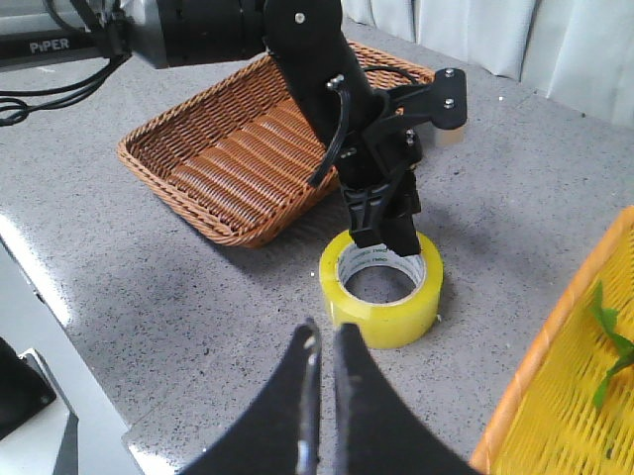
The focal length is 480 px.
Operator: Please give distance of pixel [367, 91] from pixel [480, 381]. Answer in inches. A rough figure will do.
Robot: Best guess: 10 inches.
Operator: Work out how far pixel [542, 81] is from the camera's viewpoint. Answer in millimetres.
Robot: The depth is 645 millimetres.
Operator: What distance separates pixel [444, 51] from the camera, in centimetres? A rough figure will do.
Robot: Estimated at 73 centimetres.
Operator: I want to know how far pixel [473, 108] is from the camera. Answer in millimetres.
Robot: Looks like 642 millimetres.
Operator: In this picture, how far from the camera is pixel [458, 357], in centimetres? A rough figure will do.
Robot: Maybe 42 centimetres.
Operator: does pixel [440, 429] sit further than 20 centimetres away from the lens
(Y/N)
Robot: Y.
